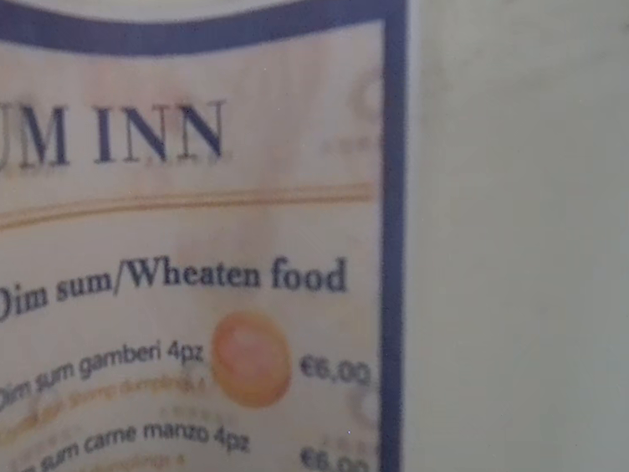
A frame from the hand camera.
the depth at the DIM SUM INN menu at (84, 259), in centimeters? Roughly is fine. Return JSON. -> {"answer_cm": 8}
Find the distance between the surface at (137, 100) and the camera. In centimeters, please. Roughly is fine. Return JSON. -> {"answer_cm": 8}
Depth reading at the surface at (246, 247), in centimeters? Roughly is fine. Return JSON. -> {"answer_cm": 8}
